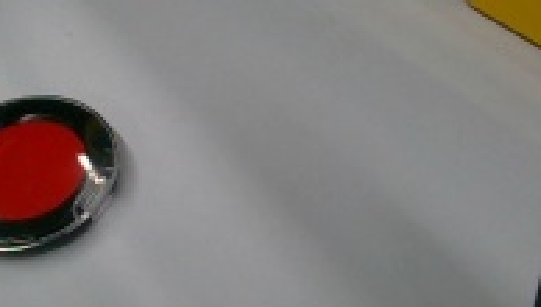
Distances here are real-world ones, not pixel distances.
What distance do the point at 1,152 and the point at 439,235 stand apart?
0.453 ft

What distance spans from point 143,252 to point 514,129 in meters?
0.13

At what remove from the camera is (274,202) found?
0.19 meters

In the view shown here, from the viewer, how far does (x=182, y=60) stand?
0.754 ft

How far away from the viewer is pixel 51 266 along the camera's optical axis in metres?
0.17

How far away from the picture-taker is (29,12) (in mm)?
248

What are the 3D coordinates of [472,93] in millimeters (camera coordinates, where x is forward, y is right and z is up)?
(224, 68, 20)

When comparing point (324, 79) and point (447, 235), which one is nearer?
point (447, 235)

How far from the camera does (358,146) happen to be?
8.11 inches

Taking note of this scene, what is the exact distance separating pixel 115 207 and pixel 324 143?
0.07 meters

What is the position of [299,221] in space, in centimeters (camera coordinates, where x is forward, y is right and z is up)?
(18.5, 0.8, -2.1)

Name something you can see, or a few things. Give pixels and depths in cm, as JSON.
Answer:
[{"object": "compact", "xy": [26, 168], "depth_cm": 18.4}]

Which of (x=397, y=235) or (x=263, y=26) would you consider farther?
(x=263, y=26)

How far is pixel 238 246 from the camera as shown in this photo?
0.585 ft

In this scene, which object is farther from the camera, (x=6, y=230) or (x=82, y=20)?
(x=82, y=20)

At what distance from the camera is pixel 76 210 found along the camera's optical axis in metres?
0.17

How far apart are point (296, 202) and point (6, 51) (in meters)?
0.13

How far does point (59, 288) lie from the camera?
0.545ft
